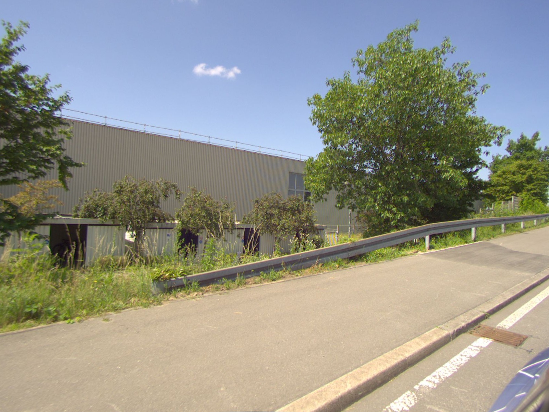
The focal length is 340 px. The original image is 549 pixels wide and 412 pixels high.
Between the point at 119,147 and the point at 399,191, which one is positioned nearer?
the point at 399,191

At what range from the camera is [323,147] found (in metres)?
17.3

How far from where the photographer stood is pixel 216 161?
105 ft

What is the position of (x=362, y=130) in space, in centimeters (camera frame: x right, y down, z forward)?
(414, -345, 1634)

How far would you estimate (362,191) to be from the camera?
18.5 meters

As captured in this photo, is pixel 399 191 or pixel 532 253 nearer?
pixel 532 253

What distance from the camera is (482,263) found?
7772 millimetres

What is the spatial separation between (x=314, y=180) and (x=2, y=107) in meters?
15.9

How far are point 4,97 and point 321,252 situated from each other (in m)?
6.51

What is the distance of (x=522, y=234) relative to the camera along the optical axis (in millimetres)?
14675

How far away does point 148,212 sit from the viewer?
17.5 metres

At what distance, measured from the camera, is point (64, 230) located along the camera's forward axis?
19644mm

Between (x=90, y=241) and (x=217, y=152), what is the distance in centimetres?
1734

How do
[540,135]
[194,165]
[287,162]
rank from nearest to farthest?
1. [194,165]
2. [287,162]
3. [540,135]

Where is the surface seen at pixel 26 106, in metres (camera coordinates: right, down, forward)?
(-4.66, -1.80, 6.12)

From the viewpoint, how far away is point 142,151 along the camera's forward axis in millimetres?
27374

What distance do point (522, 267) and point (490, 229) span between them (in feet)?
28.6

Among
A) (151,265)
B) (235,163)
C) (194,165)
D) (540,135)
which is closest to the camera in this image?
(151,265)

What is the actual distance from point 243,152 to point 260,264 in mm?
15539

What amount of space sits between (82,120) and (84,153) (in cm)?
232

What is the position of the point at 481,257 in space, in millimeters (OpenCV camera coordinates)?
(5022, 1208, 8629)

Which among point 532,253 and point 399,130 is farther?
point 399,130

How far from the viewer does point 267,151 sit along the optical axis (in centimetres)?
3632
